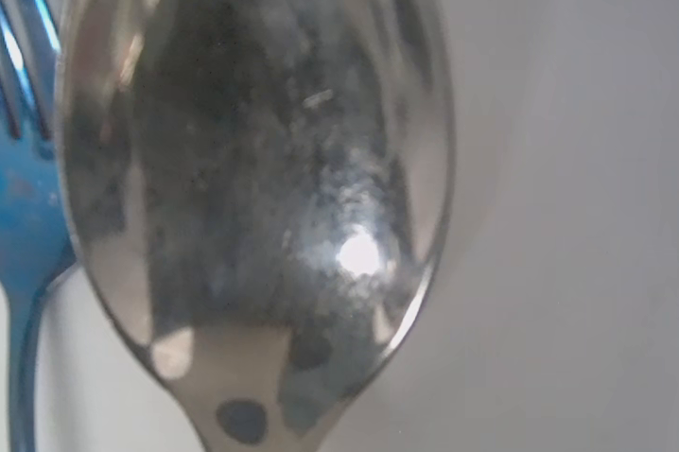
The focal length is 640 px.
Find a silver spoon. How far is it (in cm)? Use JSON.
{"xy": [255, 99], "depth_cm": 7.0}
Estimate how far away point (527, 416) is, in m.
0.085
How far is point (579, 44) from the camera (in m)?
0.072
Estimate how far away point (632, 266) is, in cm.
7.6
